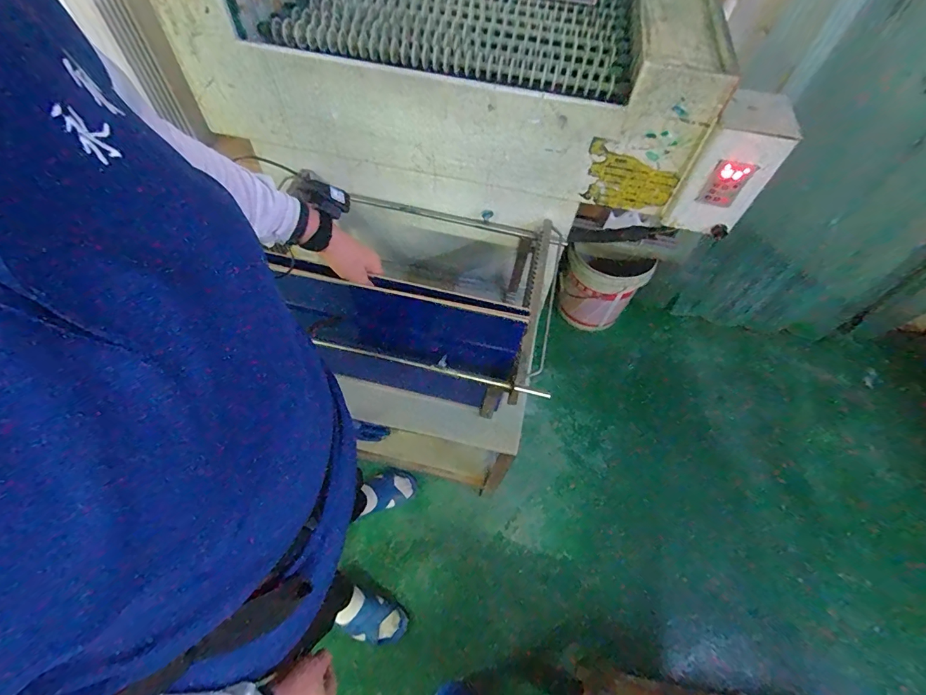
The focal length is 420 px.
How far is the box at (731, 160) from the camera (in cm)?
75.5
